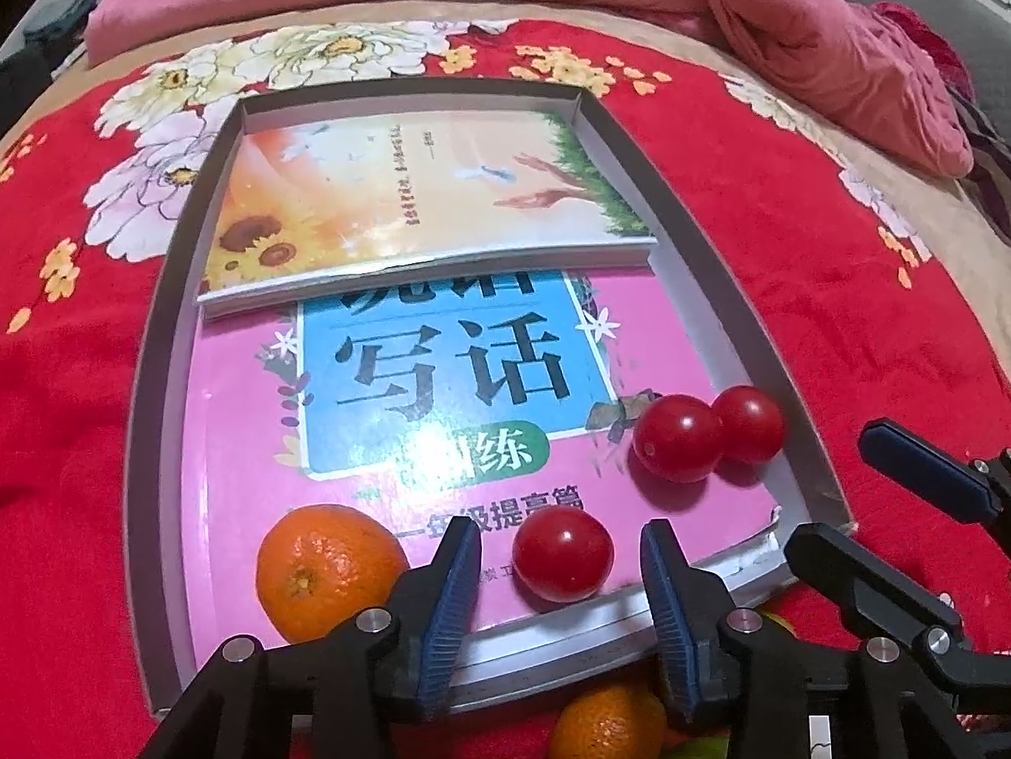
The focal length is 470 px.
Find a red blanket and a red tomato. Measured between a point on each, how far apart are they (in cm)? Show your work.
Red blanket: pixel (872, 329), depth ≈ 25.1 cm
Red tomato: pixel (563, 553), depth ≈ 12.1 cm
Gap in the image plane ≈ 21.5 cm
Depth gap = 25.1 − 12.1 = 13.0 cm
Distance = √(gap in the image plane² + depth gap²) = √(21.5² + 13.0²) = 25.1 cm
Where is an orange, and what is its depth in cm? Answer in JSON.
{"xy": [326, 563], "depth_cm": 9.4}
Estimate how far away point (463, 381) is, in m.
0.165
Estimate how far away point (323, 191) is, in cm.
18.4
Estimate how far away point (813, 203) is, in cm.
29.5
